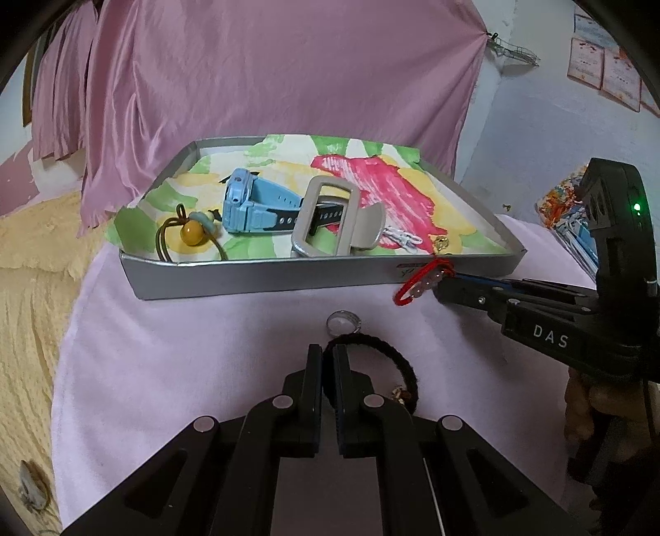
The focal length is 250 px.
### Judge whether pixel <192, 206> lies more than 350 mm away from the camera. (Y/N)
N.

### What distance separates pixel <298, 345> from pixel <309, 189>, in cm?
9.6 cm

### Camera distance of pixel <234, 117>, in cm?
Somewhere near 68.6 cm.

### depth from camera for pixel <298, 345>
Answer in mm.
136 mm.

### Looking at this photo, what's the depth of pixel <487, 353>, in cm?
Close to 15.5 cm.

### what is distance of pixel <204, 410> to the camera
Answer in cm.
About 10.2 cm.

